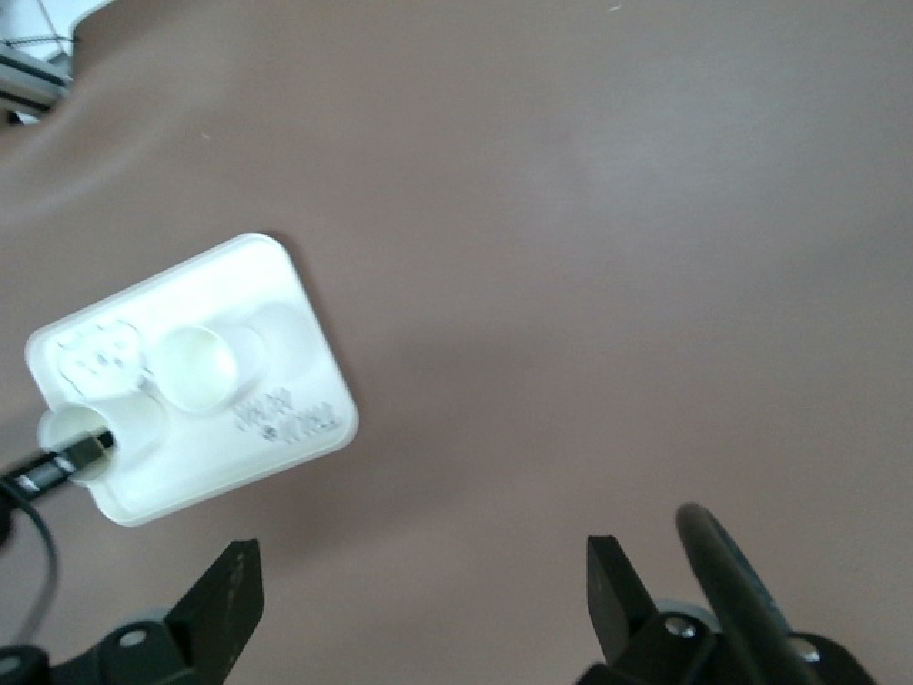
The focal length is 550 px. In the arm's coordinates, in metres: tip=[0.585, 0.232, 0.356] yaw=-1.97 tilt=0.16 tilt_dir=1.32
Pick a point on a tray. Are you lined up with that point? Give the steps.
Tray: at (271, 428)
Spot straight below the gripper: (504, 355)
Error right in the image ≈ -0.233 m
Error up in the image ≈ -0.076 m
Image right, in the arm's axes = (cos(yaw), sin(yaw)) = (cos(-1.97), sin(-1.97)) = (-0.389, -0.921)
Image up, in the arm's axes = (-sin(yaw), cos(yaw)) = (0.921, -0.389)
Move = error right * image right + error up * image up = -0.233 * (-0.389, -0.921) + (-0.076) * (0.921, -0.389) = (0.021, 0.244) m
Goal = tip + move = (0.585, 0.232) + (0.021, 0.244) = (0.606, 0.476) m
Length of the move = sqrt(0.021^2 + 0.244^2) = 0.245 m
Lined up (within 0.02 m)? 0.245 >= 0.02, so no
